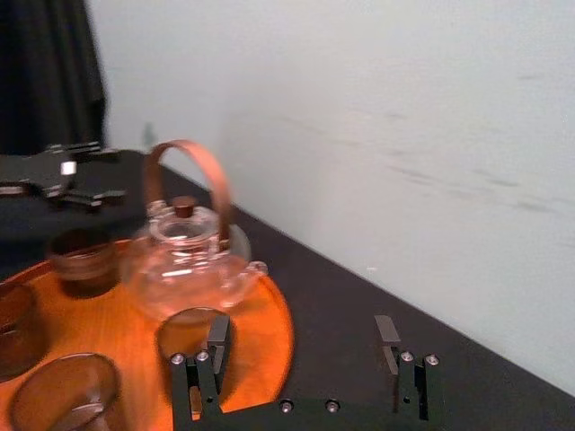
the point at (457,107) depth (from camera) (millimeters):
348
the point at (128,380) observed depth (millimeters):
318
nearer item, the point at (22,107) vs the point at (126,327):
point at (126,327)
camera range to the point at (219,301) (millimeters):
372
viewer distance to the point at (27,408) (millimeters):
240
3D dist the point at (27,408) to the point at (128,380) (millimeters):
87
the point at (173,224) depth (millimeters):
384
